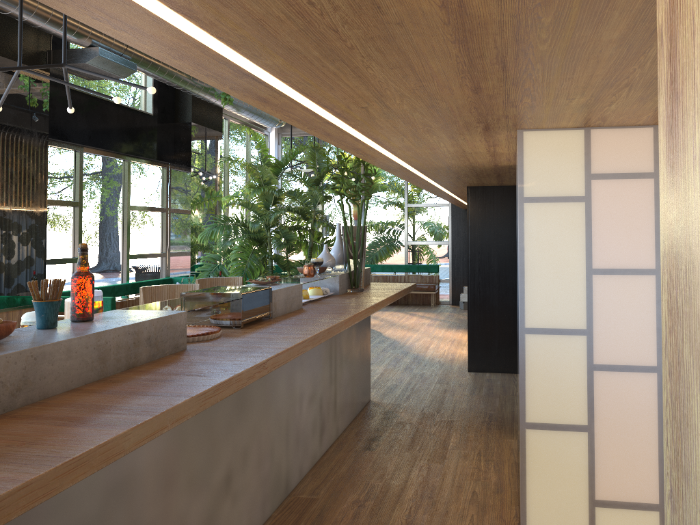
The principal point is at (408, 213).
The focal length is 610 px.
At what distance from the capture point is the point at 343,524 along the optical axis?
315 centimetres

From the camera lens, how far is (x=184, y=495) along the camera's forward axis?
240 centimetres

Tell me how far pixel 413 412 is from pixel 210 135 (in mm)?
6726

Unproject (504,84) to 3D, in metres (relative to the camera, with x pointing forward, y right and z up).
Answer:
(2.12, 0.34, 0.45)

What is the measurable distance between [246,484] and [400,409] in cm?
238

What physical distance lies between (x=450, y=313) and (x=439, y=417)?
6522 mm

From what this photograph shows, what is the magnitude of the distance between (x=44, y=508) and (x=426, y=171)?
3.75 metres

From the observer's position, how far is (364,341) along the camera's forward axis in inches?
208

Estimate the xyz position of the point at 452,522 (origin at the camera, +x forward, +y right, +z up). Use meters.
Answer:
(3.16, 0.23, -1.61)

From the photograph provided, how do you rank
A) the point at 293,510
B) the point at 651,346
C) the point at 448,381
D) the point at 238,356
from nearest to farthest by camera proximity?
the point at 238,356, the point at 651,346, the point at 293,510, the point at 448,381

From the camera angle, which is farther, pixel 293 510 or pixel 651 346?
pixel 293 510

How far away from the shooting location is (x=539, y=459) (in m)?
2.98

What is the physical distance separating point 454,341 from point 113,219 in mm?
5009

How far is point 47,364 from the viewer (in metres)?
1.70

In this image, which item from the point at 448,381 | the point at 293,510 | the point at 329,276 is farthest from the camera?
the point at 448,381

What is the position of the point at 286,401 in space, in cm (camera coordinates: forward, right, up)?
(348, -69, -108)

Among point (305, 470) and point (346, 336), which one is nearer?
point (305, 470)

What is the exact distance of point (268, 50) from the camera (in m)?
1.72

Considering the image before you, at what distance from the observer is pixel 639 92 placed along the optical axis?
2253 millimetres

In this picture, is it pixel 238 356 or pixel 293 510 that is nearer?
pixel 238 356

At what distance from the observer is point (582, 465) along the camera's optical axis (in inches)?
116

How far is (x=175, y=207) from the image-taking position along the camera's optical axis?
9.54 m

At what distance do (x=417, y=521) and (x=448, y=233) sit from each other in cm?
998
